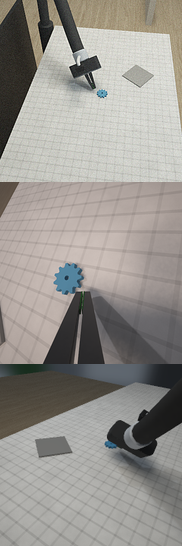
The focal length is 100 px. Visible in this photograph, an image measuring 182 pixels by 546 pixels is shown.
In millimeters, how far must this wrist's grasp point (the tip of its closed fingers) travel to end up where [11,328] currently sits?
151

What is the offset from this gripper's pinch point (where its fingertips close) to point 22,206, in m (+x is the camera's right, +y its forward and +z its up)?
(-0.186, 0.160, 0.213)

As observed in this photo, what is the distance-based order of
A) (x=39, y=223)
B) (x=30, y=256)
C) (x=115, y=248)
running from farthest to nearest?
(x=39, y=223) > (x=30, y=256) > (x=115, y=248)

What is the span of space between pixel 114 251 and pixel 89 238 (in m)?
0.050

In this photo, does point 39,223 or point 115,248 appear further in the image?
point 39,223

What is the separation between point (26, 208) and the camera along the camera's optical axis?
0.879 feet

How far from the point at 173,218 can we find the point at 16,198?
1.389 feet

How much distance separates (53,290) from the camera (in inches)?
6.19

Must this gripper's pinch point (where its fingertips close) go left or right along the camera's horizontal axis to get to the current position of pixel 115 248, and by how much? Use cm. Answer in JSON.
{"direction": "right", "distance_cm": 4.4}

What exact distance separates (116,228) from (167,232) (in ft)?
0.212

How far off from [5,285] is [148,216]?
0.939 feet

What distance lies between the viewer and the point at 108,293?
12.5cm

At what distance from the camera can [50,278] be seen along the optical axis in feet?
0.548

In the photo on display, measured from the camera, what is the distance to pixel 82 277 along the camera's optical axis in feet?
0.459

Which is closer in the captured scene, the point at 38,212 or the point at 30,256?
the point at 30,256

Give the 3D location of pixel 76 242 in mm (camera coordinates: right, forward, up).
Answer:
(-25, 168, 51)

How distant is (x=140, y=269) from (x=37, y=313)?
0.535 feet

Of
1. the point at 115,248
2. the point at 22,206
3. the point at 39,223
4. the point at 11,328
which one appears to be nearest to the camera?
the point at 115,248

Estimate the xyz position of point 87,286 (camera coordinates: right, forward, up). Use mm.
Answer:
(-5, 138, -19)

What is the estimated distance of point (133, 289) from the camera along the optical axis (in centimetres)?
11.6

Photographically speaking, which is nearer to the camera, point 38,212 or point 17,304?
point 17,304

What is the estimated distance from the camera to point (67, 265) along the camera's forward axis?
0.494 ft

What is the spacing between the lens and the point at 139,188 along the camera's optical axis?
0.153 m

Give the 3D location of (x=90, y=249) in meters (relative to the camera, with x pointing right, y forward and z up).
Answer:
(-0.001, 0.154, 0.037)

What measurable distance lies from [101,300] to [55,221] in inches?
7.23

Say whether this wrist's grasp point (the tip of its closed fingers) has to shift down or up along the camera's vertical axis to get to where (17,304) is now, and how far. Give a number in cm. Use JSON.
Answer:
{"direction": "down", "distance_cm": 3.1}

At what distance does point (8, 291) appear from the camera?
0.197 meters
